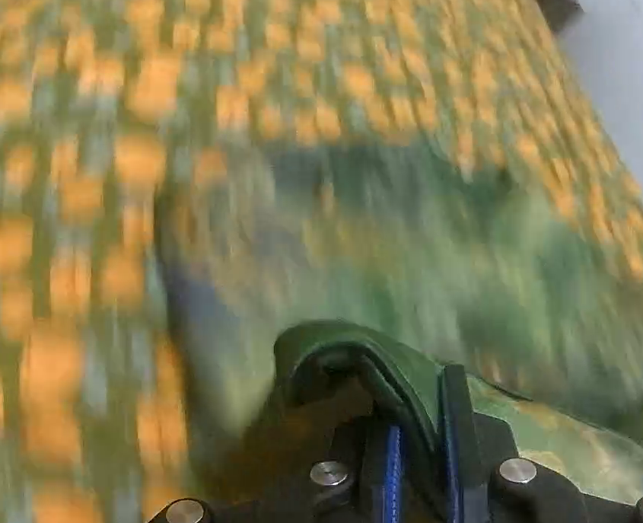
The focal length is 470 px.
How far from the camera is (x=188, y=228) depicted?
0.34m

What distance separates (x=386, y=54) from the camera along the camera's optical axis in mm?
614

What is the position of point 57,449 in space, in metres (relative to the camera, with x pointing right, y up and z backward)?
(-0.182, -0.121, -0.260)

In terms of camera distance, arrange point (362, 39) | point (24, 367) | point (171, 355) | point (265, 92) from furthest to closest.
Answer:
1. point (362, 39)
2. point (265, 92)
3. point (171, 355)
4. point (24, 367)

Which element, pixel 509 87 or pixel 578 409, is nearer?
pixel 578 409

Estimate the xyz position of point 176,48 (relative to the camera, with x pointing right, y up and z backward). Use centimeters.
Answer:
(-16.4, 22.4, -45.4)

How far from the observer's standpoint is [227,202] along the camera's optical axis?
355 mm

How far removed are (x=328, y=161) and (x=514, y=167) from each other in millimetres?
338

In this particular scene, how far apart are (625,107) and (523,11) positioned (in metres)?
0.83

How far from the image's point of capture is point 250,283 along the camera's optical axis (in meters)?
0.33

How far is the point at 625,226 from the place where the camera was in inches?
26.16

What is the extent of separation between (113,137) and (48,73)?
106 mm

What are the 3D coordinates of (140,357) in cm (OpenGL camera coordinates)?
(-13.0, -6.6, -31.1)

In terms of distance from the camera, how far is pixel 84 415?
10.81 inches

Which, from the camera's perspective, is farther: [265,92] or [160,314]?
[265,92]

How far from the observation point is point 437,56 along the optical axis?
2.229ft

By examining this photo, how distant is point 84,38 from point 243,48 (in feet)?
0.61

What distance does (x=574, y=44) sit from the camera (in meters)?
1.76

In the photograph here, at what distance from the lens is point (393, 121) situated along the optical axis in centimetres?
54.9

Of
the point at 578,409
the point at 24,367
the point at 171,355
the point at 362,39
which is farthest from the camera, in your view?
the point at 362,39

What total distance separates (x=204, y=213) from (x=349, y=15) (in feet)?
1.45

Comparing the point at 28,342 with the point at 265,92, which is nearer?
the point at 28,342

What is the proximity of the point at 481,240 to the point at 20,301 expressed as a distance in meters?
0.41
